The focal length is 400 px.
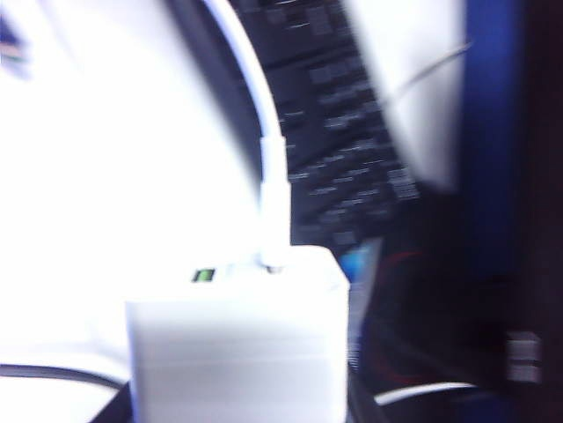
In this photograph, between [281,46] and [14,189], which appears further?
[281,46]

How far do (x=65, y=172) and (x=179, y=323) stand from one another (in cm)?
20.7

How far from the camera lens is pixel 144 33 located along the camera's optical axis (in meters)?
0.269

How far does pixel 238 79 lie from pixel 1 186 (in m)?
0.155

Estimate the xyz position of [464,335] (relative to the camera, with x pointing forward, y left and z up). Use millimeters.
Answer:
(322, -143, -100)

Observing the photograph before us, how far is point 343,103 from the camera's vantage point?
32.2 centimetres

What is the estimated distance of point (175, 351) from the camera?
0.243 ft

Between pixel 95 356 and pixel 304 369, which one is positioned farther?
pixel 95 356

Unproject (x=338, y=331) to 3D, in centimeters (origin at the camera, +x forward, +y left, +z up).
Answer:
(7.6, -1.0, -2.3)

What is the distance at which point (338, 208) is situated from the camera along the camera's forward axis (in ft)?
1.026

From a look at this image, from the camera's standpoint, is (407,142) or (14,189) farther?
(407,142)

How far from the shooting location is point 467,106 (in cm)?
46.9

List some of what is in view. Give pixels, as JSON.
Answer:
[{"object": "cable", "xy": [271, 195]}]

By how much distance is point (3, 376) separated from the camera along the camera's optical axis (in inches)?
8.69

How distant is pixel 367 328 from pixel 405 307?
41 mm

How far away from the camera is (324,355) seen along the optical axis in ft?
0.246

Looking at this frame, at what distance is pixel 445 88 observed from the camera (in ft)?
1.489

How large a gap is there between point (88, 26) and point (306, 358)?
259 mm
